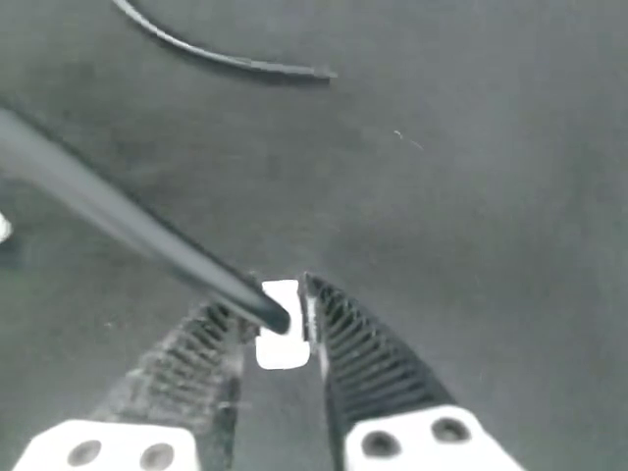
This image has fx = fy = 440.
Q: Determine whether the small white plug near (286,351) is located at a distance greater than 6.5 in from the camera. Reply YES or NO.
A: NO
Q: Determine whether the point at (600,137) is located at a distance greater than 13 in from the camera. Reply YES or NO.
A: NO
Q: Determine whether the point at (185,181) is located at a distance greater than 9 in from the camera. Reply YES or NO.
A: NO
Q: Determine whether the point at (589,324) is located at a distance greater than 20 in from the camera. Reply YES or NO.
A: NO
